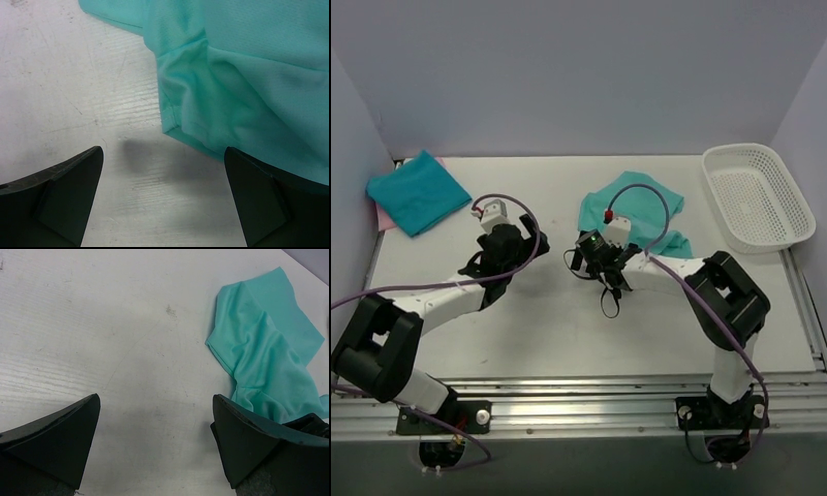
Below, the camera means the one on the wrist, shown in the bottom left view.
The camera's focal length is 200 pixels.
The distance from the camera to the loose shirt seen at [265, 355] comes out to 31.1 cm.
To center on the loose shirt seen at [265, 355], the arm must translate right.
